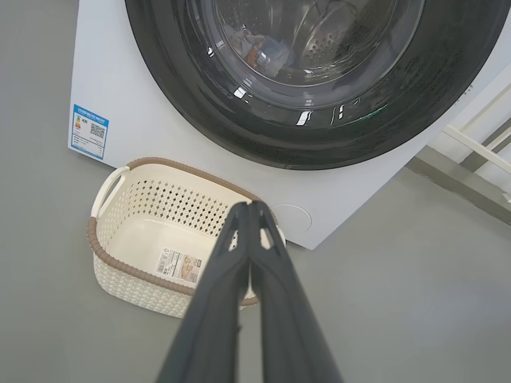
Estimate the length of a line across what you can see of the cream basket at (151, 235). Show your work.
Physical size ≈ 23.9 cm
Edge pixels: (114, 295), (194, 168)
Size in the image = √((194 − 114)² + (295 − 168)²) = 150 px
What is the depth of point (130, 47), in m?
0.452
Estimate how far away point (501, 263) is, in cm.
112.4
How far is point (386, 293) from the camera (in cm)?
73.9
